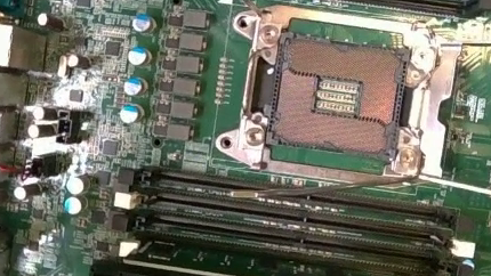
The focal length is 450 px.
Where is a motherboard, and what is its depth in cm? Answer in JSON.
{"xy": [425, 58], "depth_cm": 20.3}
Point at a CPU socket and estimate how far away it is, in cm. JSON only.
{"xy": [319, 92], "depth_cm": 20.7}
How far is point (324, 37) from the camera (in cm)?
20.7
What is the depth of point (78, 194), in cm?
20.8
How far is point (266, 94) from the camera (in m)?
0.208
